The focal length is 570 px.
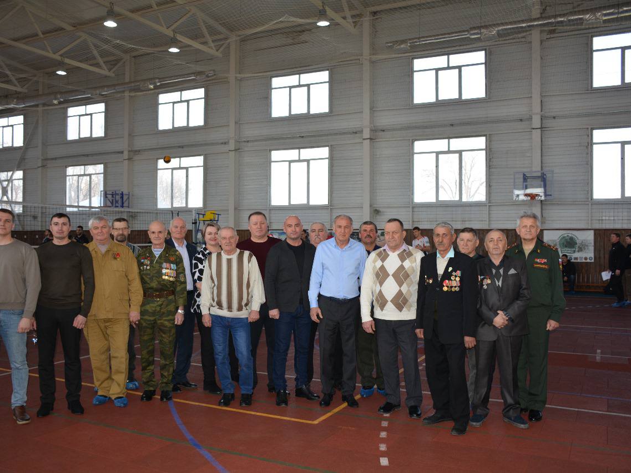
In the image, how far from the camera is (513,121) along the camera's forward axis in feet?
57.5

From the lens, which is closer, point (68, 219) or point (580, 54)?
point (68, 219)

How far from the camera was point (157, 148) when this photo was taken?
22941 mm

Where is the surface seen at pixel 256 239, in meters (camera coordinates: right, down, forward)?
(-0.65, 0.03, 6.21)

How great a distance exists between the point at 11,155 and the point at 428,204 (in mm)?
20265

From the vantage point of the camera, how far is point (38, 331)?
5.33 meters

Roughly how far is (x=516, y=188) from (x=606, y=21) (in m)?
5.06

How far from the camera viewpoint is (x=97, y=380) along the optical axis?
225 inches

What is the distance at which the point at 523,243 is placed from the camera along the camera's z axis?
215 inches

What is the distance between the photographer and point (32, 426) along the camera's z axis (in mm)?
5035

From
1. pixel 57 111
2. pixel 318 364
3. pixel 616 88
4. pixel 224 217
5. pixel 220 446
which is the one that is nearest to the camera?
pixel 220 446

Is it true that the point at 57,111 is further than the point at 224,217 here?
Yes

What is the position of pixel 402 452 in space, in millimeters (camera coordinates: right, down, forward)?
(681, 1699, 4464)

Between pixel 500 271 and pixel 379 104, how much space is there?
1479 centimetres

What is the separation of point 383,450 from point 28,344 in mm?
7047

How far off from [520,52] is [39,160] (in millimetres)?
20842

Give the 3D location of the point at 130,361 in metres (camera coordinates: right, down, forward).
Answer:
(-2.17, 1.47, 6.63)

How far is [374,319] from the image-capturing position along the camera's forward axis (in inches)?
221

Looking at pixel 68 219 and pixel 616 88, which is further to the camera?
pixel 616 88

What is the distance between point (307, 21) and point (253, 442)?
15490 millimetres

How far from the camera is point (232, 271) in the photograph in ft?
19.0

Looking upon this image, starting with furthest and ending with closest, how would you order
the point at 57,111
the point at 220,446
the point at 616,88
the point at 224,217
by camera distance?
the point at 57,111, the point at 224,217, the point at 616,88, the point at 220,446

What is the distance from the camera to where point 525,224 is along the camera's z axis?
5308mm
